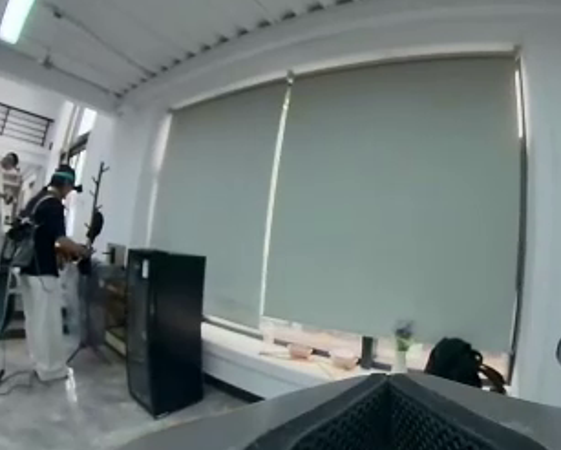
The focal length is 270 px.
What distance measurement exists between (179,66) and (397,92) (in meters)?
2.326

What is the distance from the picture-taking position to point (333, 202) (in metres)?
1.828

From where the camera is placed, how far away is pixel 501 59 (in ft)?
4.026

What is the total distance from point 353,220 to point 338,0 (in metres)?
1.581

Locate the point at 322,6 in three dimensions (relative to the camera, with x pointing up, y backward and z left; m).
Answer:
(1.603, -1.764, -0.190)

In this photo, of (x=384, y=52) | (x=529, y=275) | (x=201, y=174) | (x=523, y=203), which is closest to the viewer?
(x=529, y=275)

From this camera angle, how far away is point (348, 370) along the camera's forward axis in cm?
158.9

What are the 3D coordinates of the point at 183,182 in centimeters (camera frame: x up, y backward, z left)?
(42.8, -291.7, 98.5)

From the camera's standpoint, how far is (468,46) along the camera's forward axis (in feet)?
4.273

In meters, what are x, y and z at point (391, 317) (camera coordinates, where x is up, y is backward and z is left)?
(-0.560, -1.499, -0.638)

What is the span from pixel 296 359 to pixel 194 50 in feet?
9.462

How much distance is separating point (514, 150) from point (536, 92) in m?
0.359

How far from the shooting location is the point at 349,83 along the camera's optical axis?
187.5 centimetres

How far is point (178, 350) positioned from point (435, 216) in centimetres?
183.0

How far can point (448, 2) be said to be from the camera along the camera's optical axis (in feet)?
4.025

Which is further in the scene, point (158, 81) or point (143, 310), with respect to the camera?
point (158, 81)

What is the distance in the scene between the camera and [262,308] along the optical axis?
2.106 m

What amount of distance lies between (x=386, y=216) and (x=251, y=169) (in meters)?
1.221

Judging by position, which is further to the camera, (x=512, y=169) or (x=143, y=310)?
(x=143, y=310)

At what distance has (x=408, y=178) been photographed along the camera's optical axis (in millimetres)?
1531

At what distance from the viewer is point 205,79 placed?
2.711 meters

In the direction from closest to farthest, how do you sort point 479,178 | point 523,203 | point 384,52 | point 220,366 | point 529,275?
point 529,275, point 523,203, point 479,178, point 384,52, point 220,366

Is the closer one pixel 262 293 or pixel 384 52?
pixel 384 52
